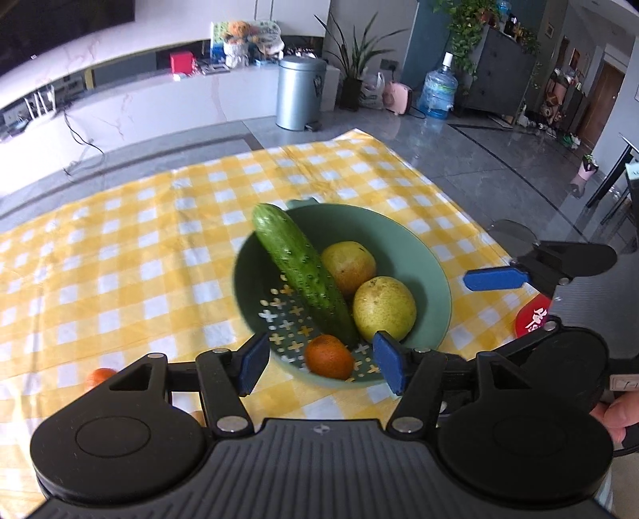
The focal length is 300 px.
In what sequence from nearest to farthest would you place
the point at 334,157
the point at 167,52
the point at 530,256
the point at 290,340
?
the point at 530,256, the point at 290,340, the point at 334,157, the point at 167,52

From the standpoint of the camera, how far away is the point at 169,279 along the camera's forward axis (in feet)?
1.04

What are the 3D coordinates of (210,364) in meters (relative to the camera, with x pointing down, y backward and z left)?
(0.032, -0.090, 0.036)

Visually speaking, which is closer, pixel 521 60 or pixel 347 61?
pixel 347 61

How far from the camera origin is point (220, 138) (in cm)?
136.6

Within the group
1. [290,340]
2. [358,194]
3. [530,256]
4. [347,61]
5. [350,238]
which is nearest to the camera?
[530,256]

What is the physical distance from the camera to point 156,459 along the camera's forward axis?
0.04 metres

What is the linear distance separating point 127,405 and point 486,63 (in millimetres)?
2956

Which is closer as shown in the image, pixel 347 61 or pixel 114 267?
pixel 114 267

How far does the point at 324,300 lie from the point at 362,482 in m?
0.22

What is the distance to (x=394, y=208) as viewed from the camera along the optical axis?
0.45 m

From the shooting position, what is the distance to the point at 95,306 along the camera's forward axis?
0.28 m

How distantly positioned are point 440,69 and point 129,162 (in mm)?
2258

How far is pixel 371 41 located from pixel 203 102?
1.20 metres

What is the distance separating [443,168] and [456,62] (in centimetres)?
135.5

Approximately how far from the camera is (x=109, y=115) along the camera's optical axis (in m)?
1.09

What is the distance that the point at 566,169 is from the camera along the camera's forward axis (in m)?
2.23

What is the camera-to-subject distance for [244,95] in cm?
143.1

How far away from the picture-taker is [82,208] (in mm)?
371

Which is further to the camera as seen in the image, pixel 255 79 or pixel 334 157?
pixel 255 79

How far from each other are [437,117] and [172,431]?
2.60m

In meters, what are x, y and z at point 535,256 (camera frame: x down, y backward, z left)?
(-0.008, -0.173, -0.154)

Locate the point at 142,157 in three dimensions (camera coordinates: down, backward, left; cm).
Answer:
(-53.3, -119.9, 87.4)
